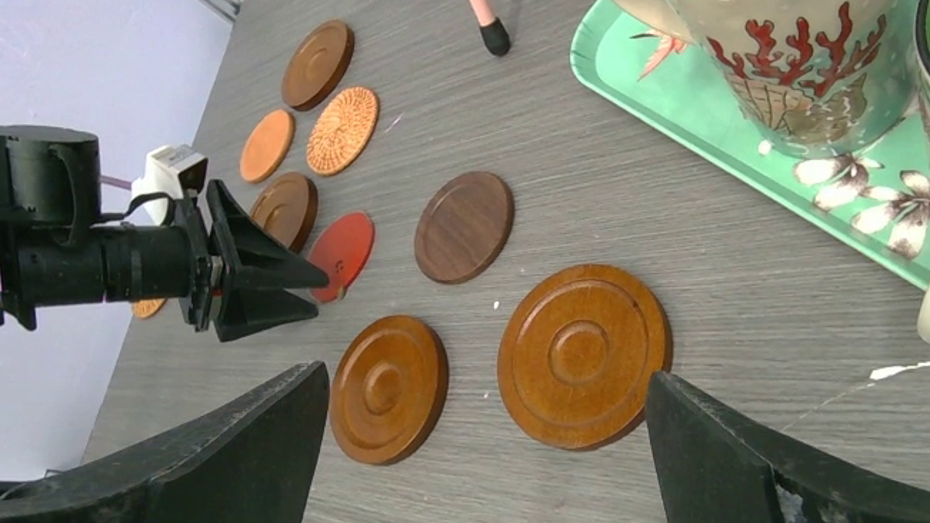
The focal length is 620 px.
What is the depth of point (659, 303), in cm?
34.2
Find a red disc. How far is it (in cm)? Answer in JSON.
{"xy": [340, 252], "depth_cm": 54.3}
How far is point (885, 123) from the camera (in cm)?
29.2
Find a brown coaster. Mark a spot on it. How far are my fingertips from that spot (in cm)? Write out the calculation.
Where the fingertips would meet: pixel (480, 385), depth ≈ 14.9 cm
Brown coaster: pixel (585, 349), depth ≈ 36.0 cm
Forward = object depth - fingertip depth = 36.0 - 14.9 = 21.1 cm
Right of the fingertips ≈ 5.6 cm
Down from the fingertips ≈ 0.3 cm
Total distance = √(forward² + right² + down²) = √(21.1² + 5.6² + 0.3²) = 21.8 cm
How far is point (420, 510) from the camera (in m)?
0.401
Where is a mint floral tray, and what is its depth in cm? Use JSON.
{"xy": [857, 192], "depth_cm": 29.9}
